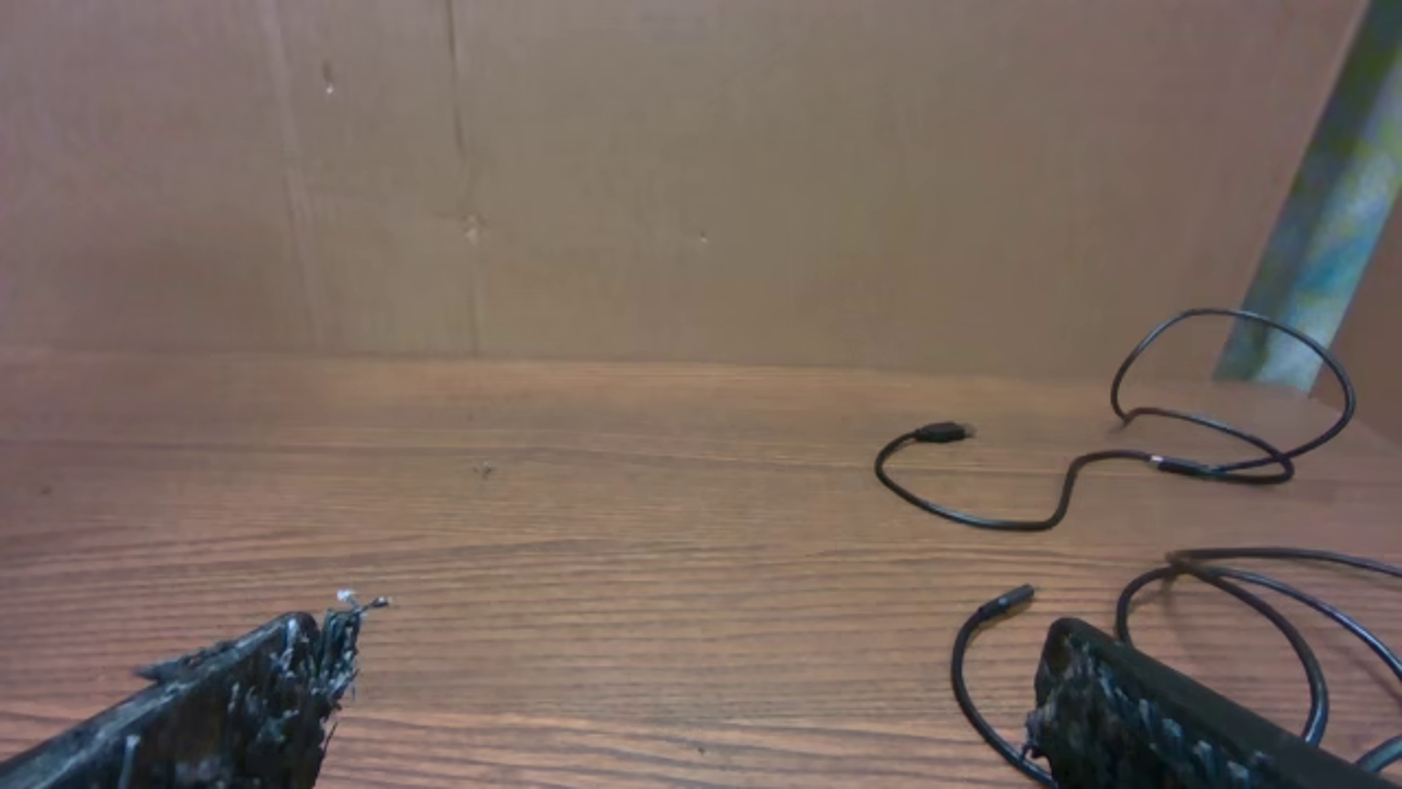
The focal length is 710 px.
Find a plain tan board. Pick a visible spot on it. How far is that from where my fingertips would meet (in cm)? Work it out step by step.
Where the fingertips would meet: at (692, 652), depth ≈ 9.5 cm
Plain tan board: at (923, 185), depth ≈ 56.8 cm
Ahead = object depth - fingertip depth = 56.8 - 9.5 = 47.3 cm
Right of the fingertips ≈ 18.4 cm
Down from the fingertips ≈ -20.0 cm
Straight-line distance = sqrt(ahead^2 + right^2 + down^2) = sqrt(47.3^2 + 18.4^2 + (-20.0)^2) = 54.6 cm
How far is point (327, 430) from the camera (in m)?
0.509
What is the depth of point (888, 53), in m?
0.528
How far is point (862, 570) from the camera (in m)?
0.388
